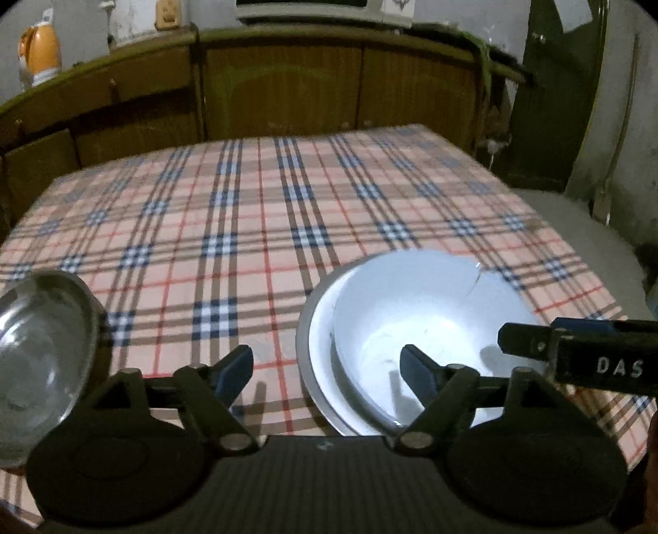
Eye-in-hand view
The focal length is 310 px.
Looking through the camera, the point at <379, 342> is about 188 mm away.
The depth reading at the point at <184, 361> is 217 mm.
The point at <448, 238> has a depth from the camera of 355 mm.
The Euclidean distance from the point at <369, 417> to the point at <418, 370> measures 40 mm.
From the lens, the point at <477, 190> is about 459 mm away.
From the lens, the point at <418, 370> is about 118 mm away.
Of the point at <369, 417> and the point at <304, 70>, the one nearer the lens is the point at <369, 417>.
